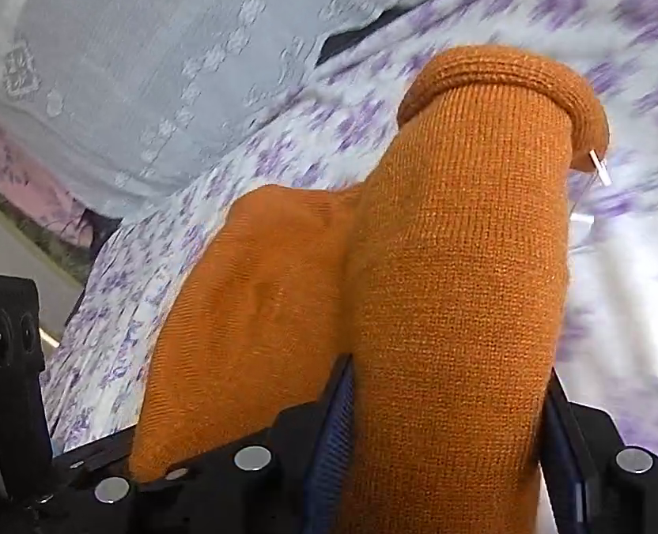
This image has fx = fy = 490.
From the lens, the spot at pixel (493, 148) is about 0.109 m away.
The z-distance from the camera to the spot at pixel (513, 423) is 0.091 m.
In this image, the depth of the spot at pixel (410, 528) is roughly 0.091 m.
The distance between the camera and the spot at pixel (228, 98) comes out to 0.827 m.
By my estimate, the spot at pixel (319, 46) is 0.701 m from the camera.
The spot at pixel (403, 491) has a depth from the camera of 0.093 m.
